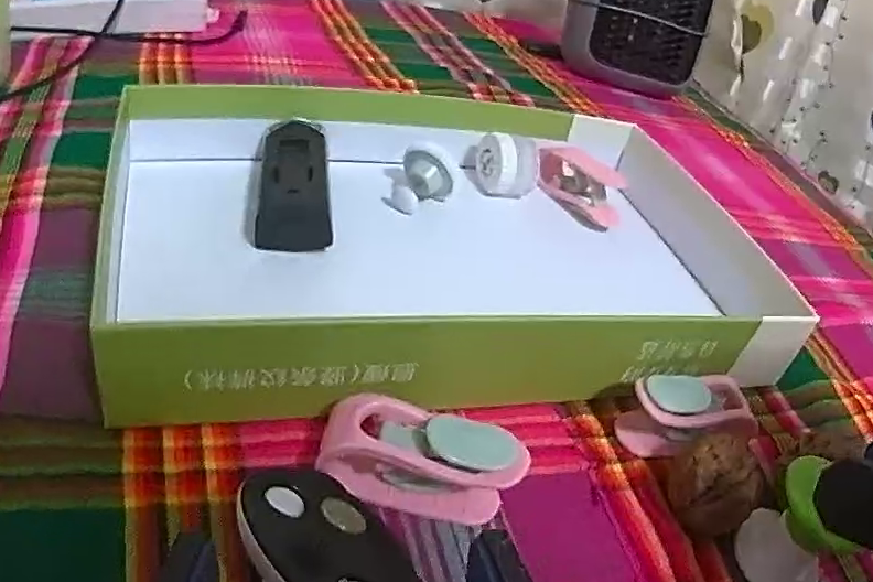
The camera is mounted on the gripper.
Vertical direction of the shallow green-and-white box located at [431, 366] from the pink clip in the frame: up
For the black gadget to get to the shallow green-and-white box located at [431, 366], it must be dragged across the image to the right.
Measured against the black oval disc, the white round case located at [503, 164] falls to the right in the image.
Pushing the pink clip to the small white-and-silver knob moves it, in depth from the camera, farther
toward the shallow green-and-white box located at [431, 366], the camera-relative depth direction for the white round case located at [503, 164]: closer
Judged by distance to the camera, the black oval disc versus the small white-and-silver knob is closer.
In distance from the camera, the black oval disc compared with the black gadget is closer.
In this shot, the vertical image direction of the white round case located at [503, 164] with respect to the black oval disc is up.
